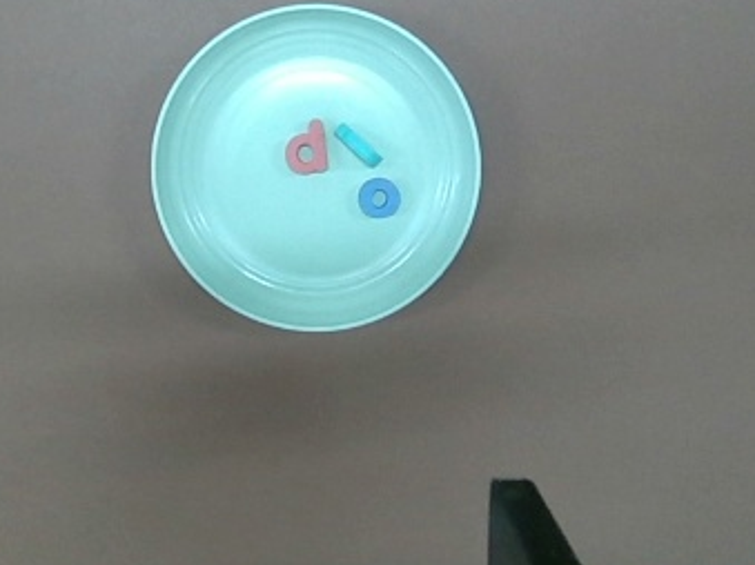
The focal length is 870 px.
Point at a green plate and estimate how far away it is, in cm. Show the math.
Position in the image: (312, 228)
Opposite edges: (200, 52), (430, 282)
Apparent size = sqrt((430 - 200)**2 + (282 - 52)**2) = 325 px
Actual size ~ 19.6 cm
Depth = focal length * actual size / apparent size = 870 * 19.6 / 325 = 52.5 cm
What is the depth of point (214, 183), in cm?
53.5
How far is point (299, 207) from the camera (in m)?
0.54
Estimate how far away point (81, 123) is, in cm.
54.1
